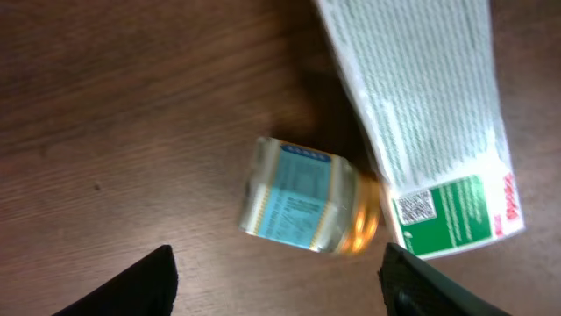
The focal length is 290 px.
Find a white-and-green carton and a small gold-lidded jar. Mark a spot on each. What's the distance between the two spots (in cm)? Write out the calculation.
White-and-green carton: pixel (412, 44), depth ≈ 9.3 cm
Small gold-lidded jar: pixel (312, 201), depth ≈ 10.3 cm
Gap across the image ≈ 6.2 cm
Depth gap = 10.3 - 9.3 = 1.0 cm
Total distance = sqrt(gap across the image^2 + depth gap^2) = sqrt(6.2^2 + 1.0^2) = 6.3 cm
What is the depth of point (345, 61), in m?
0.097
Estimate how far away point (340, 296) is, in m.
0.172
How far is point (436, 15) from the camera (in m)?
0.090
